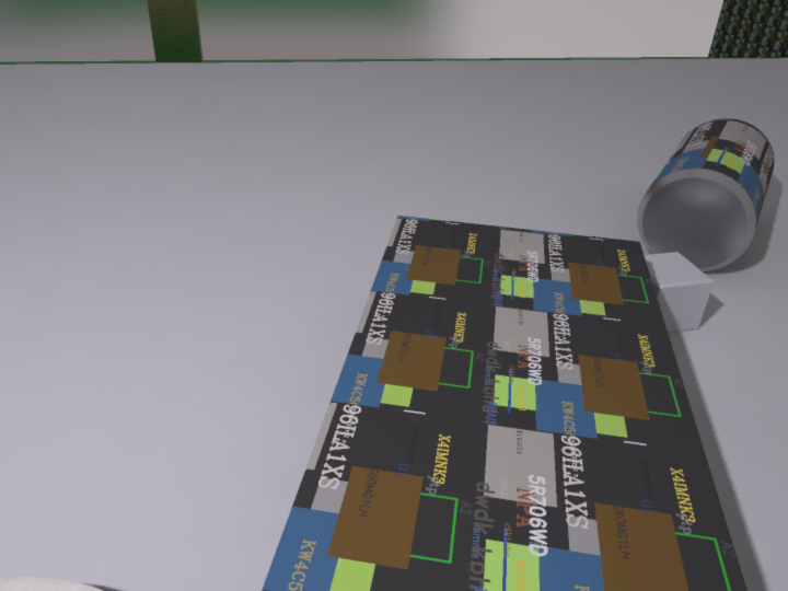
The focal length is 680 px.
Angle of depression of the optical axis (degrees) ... 33
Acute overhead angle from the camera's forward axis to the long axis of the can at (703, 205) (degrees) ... 29
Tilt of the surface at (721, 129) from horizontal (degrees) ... 10
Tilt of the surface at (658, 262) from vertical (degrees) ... 90
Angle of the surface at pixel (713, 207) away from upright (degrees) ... 0
